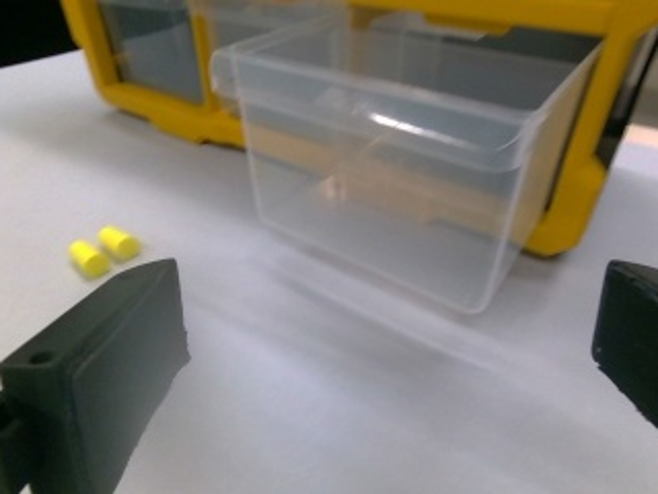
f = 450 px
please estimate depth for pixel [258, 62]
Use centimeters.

Estimated at 15.4 centimeters.

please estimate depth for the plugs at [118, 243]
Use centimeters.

Estimated at 23.0 centimeters.

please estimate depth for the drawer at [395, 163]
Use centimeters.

Estimated at 15.0 centimeters.

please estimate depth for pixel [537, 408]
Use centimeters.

Estimated at 15.8 centimeters.

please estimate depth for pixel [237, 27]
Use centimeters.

Estimated at 28.2 centimeters.

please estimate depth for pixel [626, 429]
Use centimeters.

Estimated at 15.1 centimeters.

